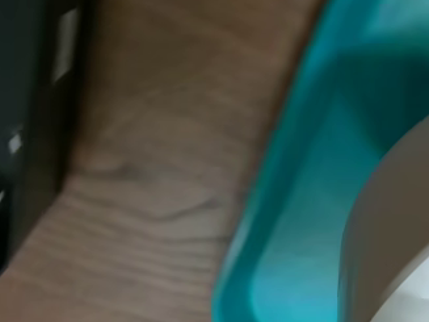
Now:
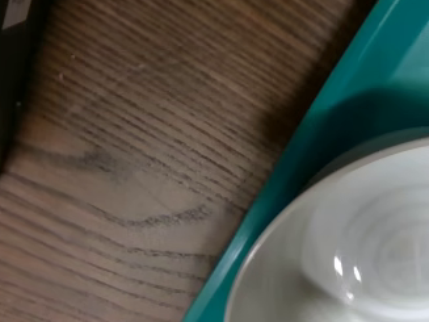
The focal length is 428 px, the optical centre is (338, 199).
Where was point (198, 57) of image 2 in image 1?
[195, 80]
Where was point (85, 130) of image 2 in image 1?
[118, 149]
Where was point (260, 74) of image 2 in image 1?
[244, 86]
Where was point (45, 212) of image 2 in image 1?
[95, 218]
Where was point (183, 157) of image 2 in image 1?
[194, 160]
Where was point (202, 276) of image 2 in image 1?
[224, 255]
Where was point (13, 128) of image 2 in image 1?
[64, 155]
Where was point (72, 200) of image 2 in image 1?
[115, 206]
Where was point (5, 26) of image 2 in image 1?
[55, 81]
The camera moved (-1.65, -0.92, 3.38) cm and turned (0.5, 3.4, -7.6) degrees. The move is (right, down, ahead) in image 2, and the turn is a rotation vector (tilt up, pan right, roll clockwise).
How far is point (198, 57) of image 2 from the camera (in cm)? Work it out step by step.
Match in image 1: (195, 80)
Lens distortion: small
Corrected for the turn = (195, 80) rotated by (-0.5, -3.4, 7.6) degrees = (184, 62)
Shift in x = 184 - 198 = -14 px
Pixels from centre = 184 - 338 = -154 px
Depth = (focal length * move right - pixels from centre * move ahead) / shift = (428 * (-1.65) - (-154) * 3.38) / (-14) = (-706.2 - (-520.52)) / (-14) = -185.68 / (-14) = 13.3 cm
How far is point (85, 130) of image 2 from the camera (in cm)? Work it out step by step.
Match in image 1: (118, 149)
Lens distortion: small
Corrected for the turn = (118, 149) rotated by (-0.5, -3.4, 7.6) degrees = (94, 120)
Shift in y = 120 - 130 = -10 px
Pixels from centre = 120 - 199 = -79 px
Depth = (focal length * move down - pixels from centre * move ahead) / shift = (428 * (-0.92) - (-79) * 3.38) / (-10) = (-393.76 - (-267.02)) / (-10) = -126.74 / (-10) = 12.7 cm
